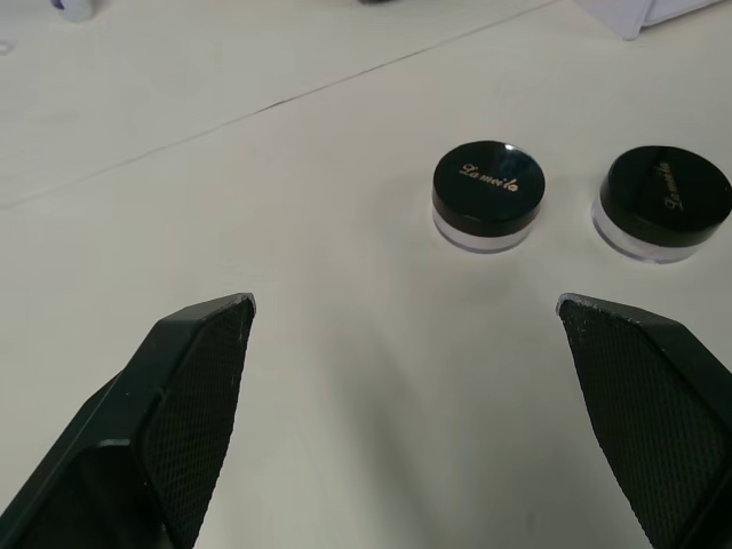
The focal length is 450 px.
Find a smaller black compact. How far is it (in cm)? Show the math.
Position in the image: (488, 183)
Edge pixels: (488, 141), (488, 252)
Apparent size = 252 - 141 = 111 px
Actual size: about 5.9 cm
Distance from the camera = focal length * actual size / apparent size = 450 * 5.9 / 111 = 23.9 cm
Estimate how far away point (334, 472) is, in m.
0.18
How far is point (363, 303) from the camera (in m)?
0.23
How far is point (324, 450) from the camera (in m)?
0.19
